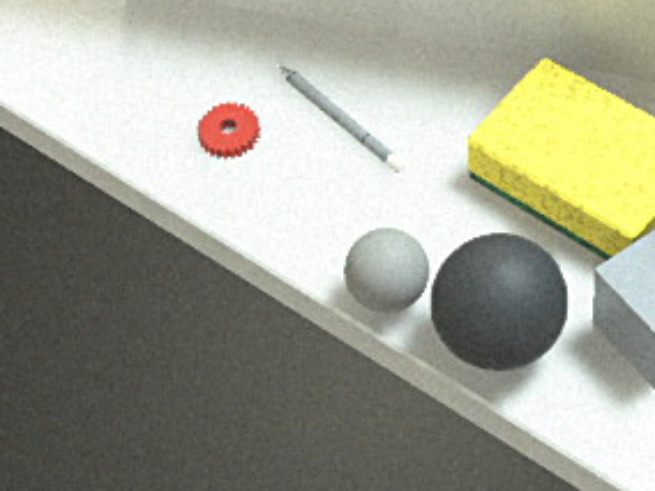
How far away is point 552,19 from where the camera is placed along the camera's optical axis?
0.959 m

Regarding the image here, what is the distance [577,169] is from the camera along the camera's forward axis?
90.7 cm

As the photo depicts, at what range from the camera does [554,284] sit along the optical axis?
33.35 inches

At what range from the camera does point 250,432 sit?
6.230 ft

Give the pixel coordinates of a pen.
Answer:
[344,121]

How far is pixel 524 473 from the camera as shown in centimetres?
183.9

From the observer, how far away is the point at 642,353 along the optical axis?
2.822ft

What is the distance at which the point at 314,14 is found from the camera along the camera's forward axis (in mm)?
1018

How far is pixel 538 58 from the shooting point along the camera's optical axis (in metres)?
0.989

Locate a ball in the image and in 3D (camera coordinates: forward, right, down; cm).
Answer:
(499, 303), at (83.5, 8.0, 2.7)

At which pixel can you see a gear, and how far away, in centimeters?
(234, 139), 97.2 centimeters
